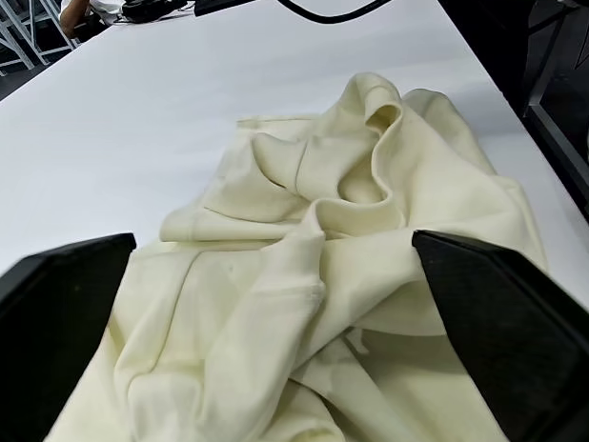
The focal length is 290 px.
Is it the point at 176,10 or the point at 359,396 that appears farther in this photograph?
the point at 176,10

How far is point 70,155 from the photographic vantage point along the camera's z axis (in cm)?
33.4

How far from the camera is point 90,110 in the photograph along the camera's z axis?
414 mm

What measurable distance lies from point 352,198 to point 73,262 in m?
0.117

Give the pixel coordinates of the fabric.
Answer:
(343, 231)

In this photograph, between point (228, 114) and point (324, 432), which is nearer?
point (324, 432)

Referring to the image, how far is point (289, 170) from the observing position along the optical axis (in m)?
0.158

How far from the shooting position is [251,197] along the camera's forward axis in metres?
0.167

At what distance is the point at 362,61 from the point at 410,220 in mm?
295

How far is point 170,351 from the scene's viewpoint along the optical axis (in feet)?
0.384

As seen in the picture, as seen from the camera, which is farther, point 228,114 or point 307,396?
point 228,114

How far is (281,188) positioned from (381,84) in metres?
0.079

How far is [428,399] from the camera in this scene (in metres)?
0.102

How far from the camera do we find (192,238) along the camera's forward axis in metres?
0.167

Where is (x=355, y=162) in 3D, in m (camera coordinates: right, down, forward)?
(0.033, -0.031, 0.156)

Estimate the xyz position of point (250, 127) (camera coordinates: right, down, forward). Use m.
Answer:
(-0.044, -0.092, 0.289)

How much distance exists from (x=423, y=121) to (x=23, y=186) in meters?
0.389

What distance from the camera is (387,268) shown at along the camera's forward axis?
98 millimetres
